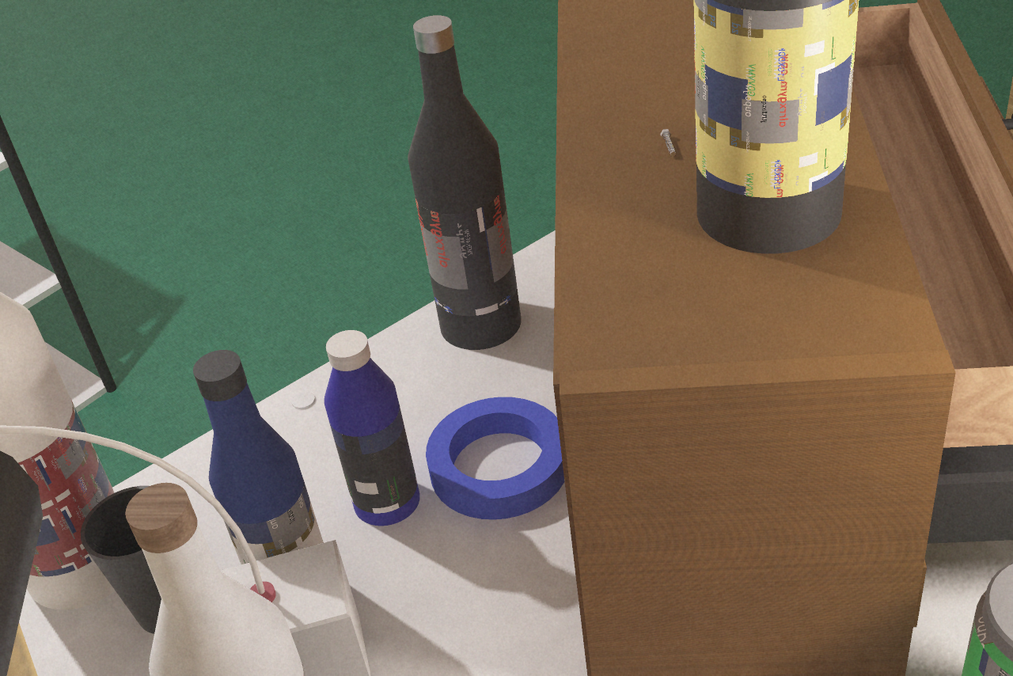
The actual distance between the bolt at pixel (x=667, y=138) and the spot at (x=776, y=243) is close to 14.1 centimeters.
The distance separating the bottle at pixel (x=460, y=203) and the spot at (x=559, y=422) is roughly 37.2 centimeters.
The bottle at pixel (x=460, y=203) lies at roughly 101.3 centimeters from the camera.
A straight line from the spot at (x=947, y=241) to the spot at (x=514, y=248) would be 175.3 centimeters long.
In camera coordinates, the bolt at pixel (x=667, y=138) has a depth of 83.1 centimeters.
The vector from the spot at (x=67, y=558) to the spot at (x=77, y=582) has a length of 2.7 centimeters.
